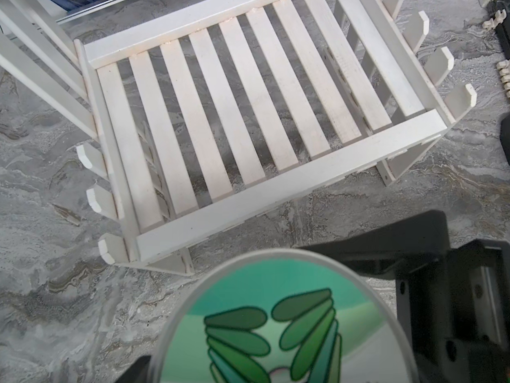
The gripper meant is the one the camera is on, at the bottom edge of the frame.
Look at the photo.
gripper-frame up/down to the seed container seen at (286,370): up: 15 millimetres
